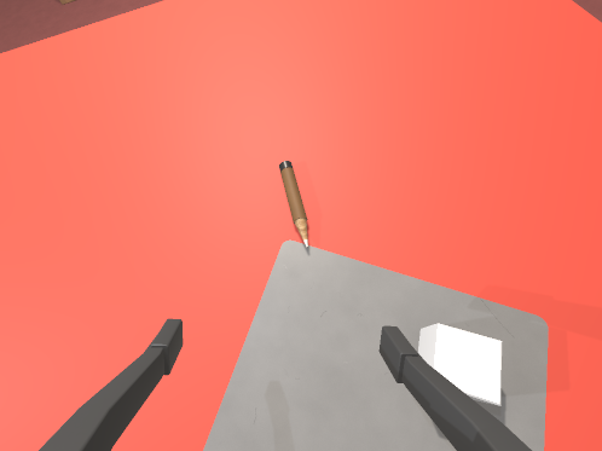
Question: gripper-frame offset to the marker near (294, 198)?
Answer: Head 2.1 cm right, 5.0 cm up and 17.9 cm forward.

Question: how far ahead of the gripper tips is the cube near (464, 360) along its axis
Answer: About 4.8 cm, forward only.

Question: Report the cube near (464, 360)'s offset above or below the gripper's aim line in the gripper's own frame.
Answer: About 5.0 cm down.

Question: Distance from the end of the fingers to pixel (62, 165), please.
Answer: 41.0 cm from the fingertips.

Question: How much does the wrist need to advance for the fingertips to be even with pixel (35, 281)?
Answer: Around 17.5 cm to go.

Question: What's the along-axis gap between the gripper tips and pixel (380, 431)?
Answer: Pixel (380, 431) is 5.7 cm ahead.

